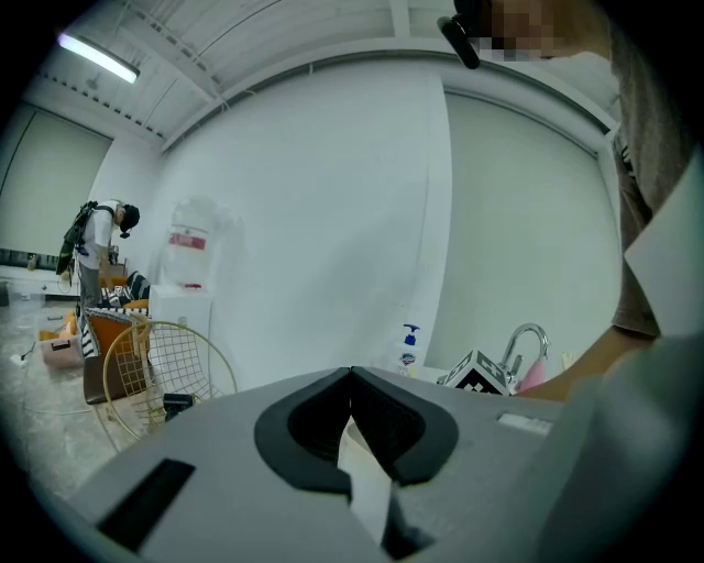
* **far object pixel (431, 255) vs pixel (433, 344):** pixel (433, 344)
* **pixel (282, 311) / pixel (419, 273) distance:** 56.6 centimetres
* **nearer the camera, pixel (429, 375) or pixel (259, 350):** pixel (429, 375)
* **more distant: pixel (419, 273) or pixel (319, 300):** pixel (319, 300)
* **pixel (282, 311) camera distance:** 67.1 centimetres
